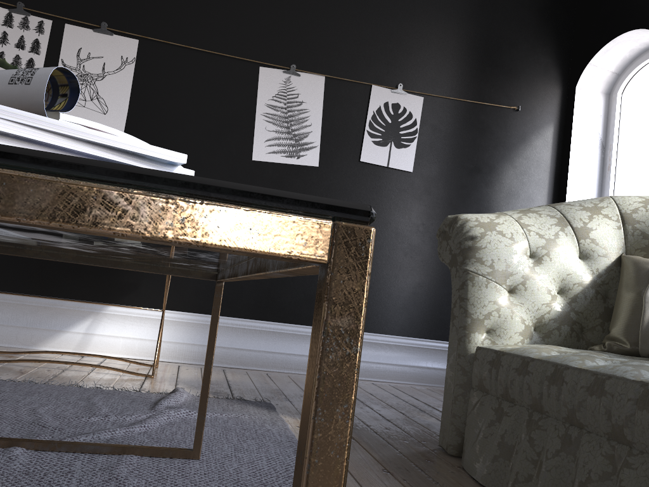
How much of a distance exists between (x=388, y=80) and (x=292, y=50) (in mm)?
725

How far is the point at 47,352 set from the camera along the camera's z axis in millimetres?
3167

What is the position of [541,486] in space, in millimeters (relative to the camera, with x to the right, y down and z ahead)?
(575, 614, 1490)

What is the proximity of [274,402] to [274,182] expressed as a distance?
1.70 meters

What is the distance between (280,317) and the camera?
3.83 metres

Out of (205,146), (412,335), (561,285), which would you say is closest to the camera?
(561,285)

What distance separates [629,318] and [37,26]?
3703mm

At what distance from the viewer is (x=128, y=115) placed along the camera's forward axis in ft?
12.0

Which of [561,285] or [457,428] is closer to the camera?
[457,428]

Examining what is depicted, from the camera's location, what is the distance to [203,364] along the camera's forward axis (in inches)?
144

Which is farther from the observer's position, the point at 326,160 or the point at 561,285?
the point at 326,160

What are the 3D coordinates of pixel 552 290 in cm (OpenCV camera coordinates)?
(89, 14, 219)

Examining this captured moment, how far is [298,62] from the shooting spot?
3.95 metres

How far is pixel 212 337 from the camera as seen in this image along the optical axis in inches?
65.7

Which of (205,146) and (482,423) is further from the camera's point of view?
(205,146)

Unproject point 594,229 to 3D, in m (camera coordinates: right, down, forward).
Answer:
(1.09, -0.10, 2.27)

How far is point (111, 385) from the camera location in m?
2.63

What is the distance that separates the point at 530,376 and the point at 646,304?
0.57 meters

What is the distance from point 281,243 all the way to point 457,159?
13.4ft

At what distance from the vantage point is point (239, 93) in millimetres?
3846

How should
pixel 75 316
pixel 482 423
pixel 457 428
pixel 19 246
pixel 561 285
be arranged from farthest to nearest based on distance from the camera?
1. pixel 75 316
2. pixel 561 285
3. pixel 457 428
4. pixel 482 423
5. pixel 19 246

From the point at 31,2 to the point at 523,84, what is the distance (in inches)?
138

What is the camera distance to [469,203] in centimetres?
420
